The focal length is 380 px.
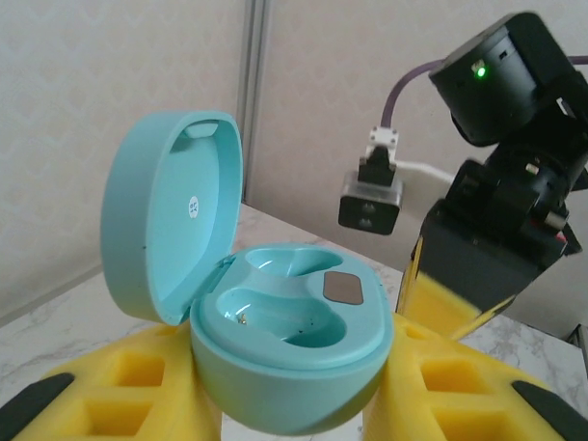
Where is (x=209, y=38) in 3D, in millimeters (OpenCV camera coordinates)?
(-146, -315, 648)

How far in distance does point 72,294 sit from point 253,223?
0.360 m

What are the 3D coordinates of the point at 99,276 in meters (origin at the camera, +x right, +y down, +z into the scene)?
(-0.303, 0.087, 0.582)

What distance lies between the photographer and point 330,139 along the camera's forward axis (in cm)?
76.9

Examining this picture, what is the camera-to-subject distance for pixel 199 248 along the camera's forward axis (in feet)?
0.302

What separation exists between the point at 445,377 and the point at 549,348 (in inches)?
26.78

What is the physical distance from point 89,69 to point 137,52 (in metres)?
0.081

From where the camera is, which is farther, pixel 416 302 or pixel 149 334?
pixel 416 302

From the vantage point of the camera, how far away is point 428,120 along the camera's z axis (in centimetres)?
66.7

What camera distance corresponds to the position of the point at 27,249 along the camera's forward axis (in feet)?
1.641

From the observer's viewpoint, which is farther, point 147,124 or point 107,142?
point 107,142

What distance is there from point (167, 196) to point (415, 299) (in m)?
0.156

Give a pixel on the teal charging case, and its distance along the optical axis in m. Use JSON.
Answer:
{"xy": [290, 356], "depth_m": 0.058}

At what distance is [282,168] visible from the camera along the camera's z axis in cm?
84.9

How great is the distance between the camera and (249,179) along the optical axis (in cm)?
89.8

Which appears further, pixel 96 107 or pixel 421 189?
pixel 96 107

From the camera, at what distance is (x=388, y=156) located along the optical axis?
0.841 feet

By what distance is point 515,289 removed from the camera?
184mm
